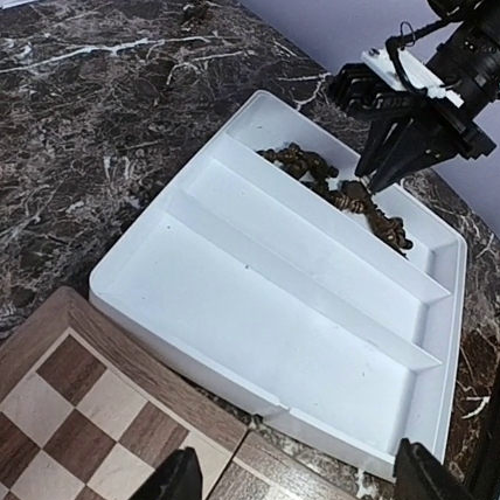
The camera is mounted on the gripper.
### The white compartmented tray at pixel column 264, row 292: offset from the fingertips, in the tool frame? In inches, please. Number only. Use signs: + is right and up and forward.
(-0.9, -2.6, 8.2)

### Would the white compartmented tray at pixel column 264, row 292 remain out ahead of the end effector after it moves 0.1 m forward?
yes

